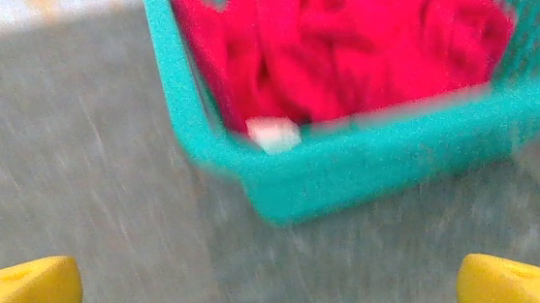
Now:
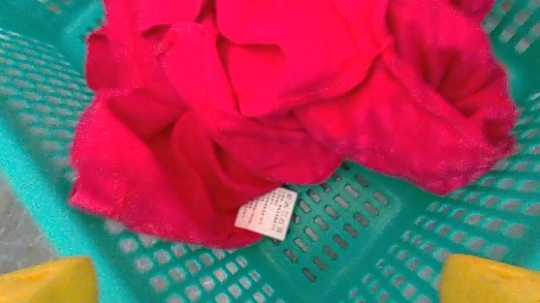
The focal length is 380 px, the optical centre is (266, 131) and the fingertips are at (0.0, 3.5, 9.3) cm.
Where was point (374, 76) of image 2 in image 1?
[400, 43]
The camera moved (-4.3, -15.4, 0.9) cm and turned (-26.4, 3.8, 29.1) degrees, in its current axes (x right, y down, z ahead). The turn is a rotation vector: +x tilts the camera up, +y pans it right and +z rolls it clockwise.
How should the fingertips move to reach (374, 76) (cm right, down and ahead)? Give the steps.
Match in image 1: (400, 43)
Lens distortion: small
Without the rotation = (400, 43) rotated by (26.4, -3.8, -29.1) degrees = (280, -241)
Parallax in y = -241 - 76 = -317 px
Pixels from centre = -241 - 131 = -372 px
Depth = (focal length × move down - pixels from centre × move ahead) / parallax = (380 × (-15.4) - (-372) × 0.9) / (-317) = (-5852 - (-334.8)) / (-317) = -5517.2 / (-317) = 17.4 cm
Right of the camera = (x - centre x) × depth / focal length = (374 - 266) × 17.4 / 380 = 4.9 cm
Down from the camera = (y - centre y) × depth / focal length = (76 - 131) × 17.4 / 380 = -2.5 cm
From the fingertips = (right, down, depth) - fingertips = (4.9, -2.5, 17.4) - (0.0, 3.5, 9.3) = (4.9, -6.0, 8.1) cm
Between the fingers? no
